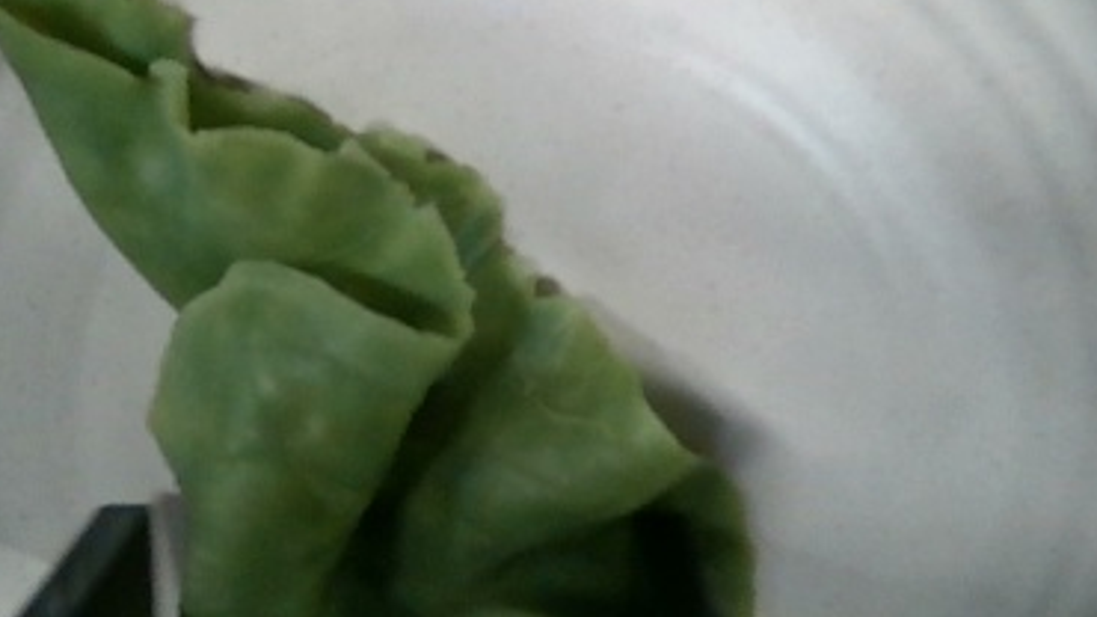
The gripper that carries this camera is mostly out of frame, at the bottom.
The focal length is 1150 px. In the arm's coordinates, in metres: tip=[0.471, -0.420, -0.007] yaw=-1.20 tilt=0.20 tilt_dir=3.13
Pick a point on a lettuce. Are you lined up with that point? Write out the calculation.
Lettuce: pixel (369, 532)
Spot straight below the gripper: (390, 595)
Error right in the picture ≈ 0.002 m
Error up in the picture ≈ 0.027 m
Picture right, in the arm's axes = (cos(yaw), sin(yaw)) = (cos(-1.20), sin(-1.20)) = (0.362, -0.932)
Picture up, in the arm's axes = (-sin(yaw), cos(yaw)) = (0.932, 0.362)
Move = error right × picture right + error up × picture up = 0.002 × (0.362, -0.932) + 0.027 × (0.932, 0.362) = (0.026, 0.008) m
Target = tip + move = (0.471, -0.420) + (0.026, 0.008) = (0.497, -0.412) m
Distance to move = √(0.026² + 0.008²) = 0.027 m
Lined up (within 0.02 m)? 0.027 ≥ 0.02, so no
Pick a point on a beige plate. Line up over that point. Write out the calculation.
Beige plate: pixel (929, 117)
Spot straight below the gripper: (390, 595)
Error right in the picture ≈ 0.064 m
Error up in the picture ≈ 0.075 m
Picture right, in the arm's axes = (cos(yaw), sin(yaw)) = (cos(-1.20), sin(-1.20)) = (0.362, -0.932)
Picture up, in the arm's axes = (-sin(yaw), cos(yaw)) = (0.932, 0.362)
Move = error right × picture right + error up × picture up = 0.064 × (0.362, -0.932) + 0.075 × (0.932, 0.362) = (0.093, -0.032) m
Target = tip + move = (0.471, -0.420) + (0.093, -0.032) = (0.564, -0.452) m
Distance to move = √(0.093² + (-0.032)²) = 0.098 m
Lined up to begin with (within 0.02 m)? 0.098 ≥ 0.02, so no
